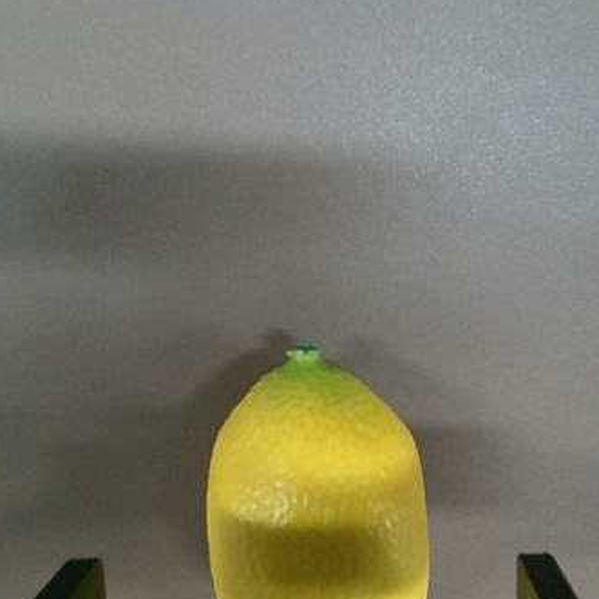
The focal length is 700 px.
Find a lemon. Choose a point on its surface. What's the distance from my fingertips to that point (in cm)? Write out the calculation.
Where the fingertips would meet: pixel (312, 565), depth: about 16.4 cm
Lemon: pixel (315, 507), depth: about 16.6 cm
Forward = object depth - fingertip depth = 16.6 - 16.4 = 0.2 cm
Right of the fingertips: about 0.1 cm
Down from the fingertips: about -1.3 cm
Straight-line distance = sqrt(forward^2 + right^2 + down^2) = sqrt(0.2^2 + 0.1^2 + (-1.3)^2) = 1.3 cm
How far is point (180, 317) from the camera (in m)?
0.211
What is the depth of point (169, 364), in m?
0.214
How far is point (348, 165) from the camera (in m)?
0.203
